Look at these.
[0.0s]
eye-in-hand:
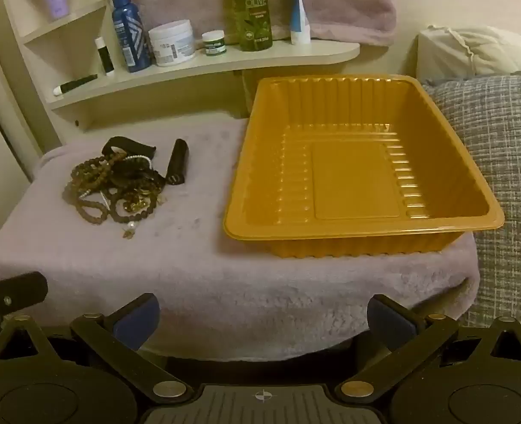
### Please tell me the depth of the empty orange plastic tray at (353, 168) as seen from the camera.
33.9 cm

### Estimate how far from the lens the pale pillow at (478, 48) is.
31.2 cm

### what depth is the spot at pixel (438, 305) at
26.3 cm

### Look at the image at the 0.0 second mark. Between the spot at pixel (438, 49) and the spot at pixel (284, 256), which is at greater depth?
the spot at pixel (438, 49)

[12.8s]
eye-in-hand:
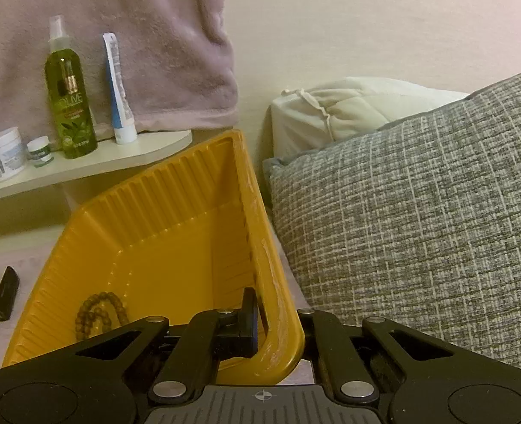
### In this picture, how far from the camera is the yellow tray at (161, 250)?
28.6 cm

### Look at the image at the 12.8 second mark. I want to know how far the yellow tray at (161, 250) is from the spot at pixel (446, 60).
51.8 cm

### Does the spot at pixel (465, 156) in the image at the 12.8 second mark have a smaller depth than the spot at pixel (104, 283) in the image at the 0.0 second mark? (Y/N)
Y

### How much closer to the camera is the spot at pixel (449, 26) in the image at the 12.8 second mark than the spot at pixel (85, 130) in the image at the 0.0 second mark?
11.9 cm

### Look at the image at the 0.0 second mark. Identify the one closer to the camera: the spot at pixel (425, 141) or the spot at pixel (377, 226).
the spot at pixel (377, 226)

